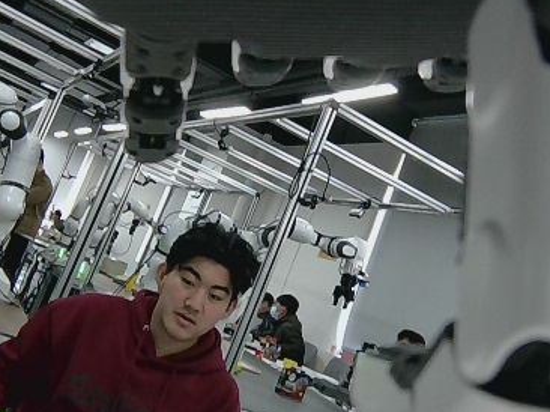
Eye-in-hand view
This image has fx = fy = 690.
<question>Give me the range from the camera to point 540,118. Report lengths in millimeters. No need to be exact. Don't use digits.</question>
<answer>Eighty-one millimetres</answer>
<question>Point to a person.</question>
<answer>129,390</answer>
